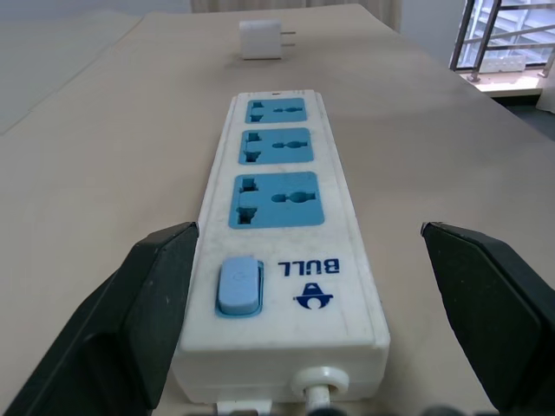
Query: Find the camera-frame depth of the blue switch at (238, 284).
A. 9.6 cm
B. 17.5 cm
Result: A. 9.6 cm
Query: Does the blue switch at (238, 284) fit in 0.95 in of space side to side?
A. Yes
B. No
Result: A. Yes
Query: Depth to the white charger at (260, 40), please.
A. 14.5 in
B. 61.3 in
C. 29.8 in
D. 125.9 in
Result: A. 14.5 in
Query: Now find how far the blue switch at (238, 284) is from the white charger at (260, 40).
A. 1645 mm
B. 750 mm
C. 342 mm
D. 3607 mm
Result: C. 342 mm
